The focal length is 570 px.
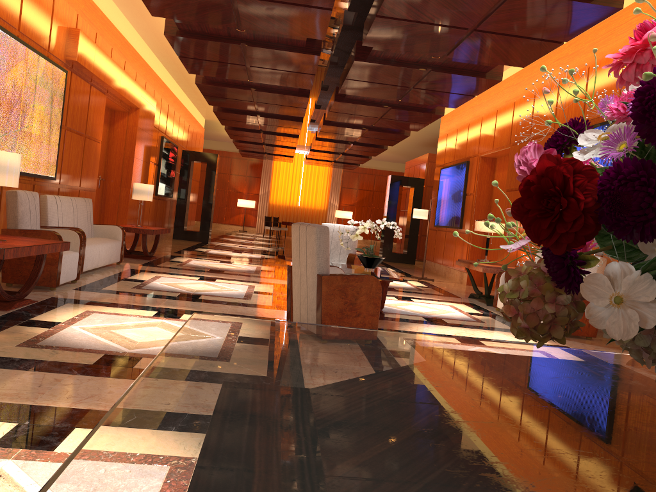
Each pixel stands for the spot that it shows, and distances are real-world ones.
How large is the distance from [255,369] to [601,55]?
7752 mm

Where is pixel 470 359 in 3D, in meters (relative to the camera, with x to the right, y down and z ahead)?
(0.31, 0.30, 1.23)

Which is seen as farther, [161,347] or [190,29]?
[190,29]

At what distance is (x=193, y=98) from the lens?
1710 cm

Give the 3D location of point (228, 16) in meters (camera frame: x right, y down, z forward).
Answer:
(-1.18, -2.46, 6.74)

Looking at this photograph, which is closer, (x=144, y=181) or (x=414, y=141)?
(x=144, y=181)

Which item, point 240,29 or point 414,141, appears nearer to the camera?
point 240,29

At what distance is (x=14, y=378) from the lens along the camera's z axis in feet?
9.81

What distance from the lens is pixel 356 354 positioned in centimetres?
116

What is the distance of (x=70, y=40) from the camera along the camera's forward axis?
7.51m

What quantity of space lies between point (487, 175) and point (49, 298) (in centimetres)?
874

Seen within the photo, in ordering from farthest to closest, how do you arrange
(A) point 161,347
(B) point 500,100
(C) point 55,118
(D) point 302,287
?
(B) point 500,100 → (C) point 55,118 → (D) point 302,287 → (A) point 161,347

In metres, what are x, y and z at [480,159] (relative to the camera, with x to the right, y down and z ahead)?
(3.09, -1.30, 11.54)

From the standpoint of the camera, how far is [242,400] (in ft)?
2.63

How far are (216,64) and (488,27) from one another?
4586 mm

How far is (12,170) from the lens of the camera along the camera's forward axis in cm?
460

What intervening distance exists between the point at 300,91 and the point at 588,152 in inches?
410

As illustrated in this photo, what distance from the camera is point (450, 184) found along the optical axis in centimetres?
1309

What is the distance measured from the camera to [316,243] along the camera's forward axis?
455 centimetres

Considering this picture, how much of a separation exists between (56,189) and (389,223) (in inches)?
179

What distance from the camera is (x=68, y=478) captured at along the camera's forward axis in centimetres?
53

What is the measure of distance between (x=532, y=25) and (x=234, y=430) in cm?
621

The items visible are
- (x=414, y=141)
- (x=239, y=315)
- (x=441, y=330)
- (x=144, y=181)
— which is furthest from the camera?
(x=414, y=141)
